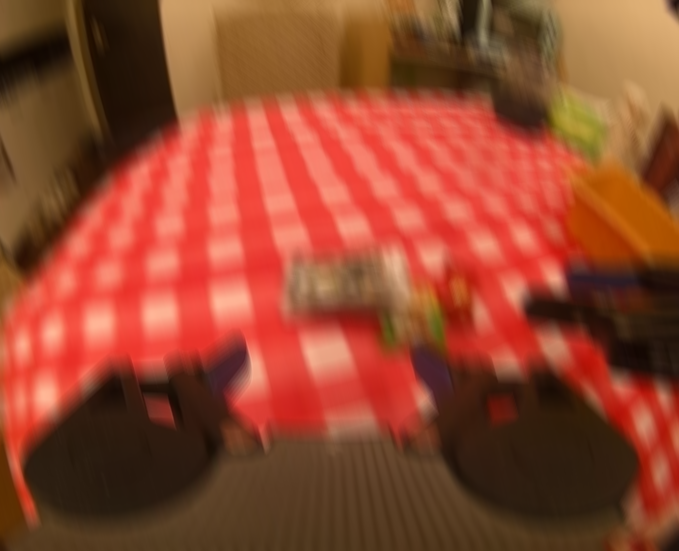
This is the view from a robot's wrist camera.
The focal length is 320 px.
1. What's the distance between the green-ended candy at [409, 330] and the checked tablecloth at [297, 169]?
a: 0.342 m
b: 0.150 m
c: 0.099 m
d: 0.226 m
d
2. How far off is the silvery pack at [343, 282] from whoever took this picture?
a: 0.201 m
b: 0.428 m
a
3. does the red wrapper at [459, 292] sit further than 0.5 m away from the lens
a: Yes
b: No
b
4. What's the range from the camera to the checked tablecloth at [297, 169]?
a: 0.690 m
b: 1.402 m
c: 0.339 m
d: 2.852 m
c
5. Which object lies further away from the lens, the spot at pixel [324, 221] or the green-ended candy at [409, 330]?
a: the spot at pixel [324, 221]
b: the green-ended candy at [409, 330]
a
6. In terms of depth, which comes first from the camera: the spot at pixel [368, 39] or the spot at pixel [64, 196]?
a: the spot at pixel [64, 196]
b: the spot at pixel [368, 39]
b
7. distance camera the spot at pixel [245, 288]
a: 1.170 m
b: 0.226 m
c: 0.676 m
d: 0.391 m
b
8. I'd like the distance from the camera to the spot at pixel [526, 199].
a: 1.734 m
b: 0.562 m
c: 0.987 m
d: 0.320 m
d
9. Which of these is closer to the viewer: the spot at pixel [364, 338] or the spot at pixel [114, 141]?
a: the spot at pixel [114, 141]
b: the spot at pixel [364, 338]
b
